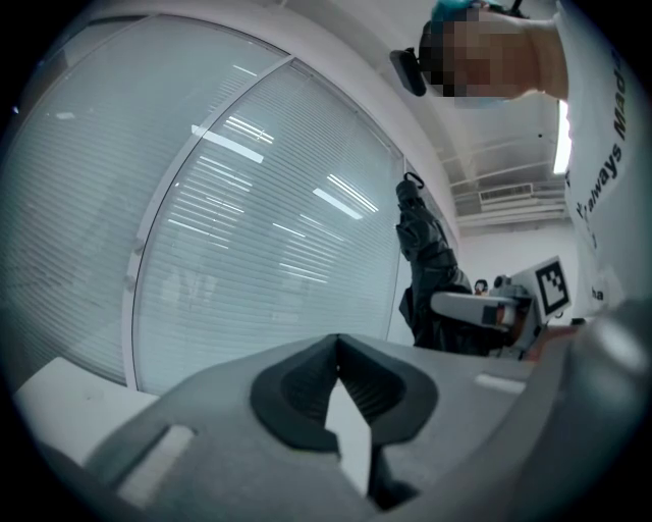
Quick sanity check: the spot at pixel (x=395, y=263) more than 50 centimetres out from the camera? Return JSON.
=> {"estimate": true}
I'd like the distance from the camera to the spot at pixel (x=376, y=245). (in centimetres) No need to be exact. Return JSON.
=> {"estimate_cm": 86}
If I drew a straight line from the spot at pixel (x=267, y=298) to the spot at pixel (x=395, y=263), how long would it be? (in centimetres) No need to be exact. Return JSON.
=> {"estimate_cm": 83}
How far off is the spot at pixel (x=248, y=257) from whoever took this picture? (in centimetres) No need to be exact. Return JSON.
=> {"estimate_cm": 46}
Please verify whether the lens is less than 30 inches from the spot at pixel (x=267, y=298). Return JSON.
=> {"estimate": true}
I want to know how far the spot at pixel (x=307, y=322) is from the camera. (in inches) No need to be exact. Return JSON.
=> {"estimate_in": 23}
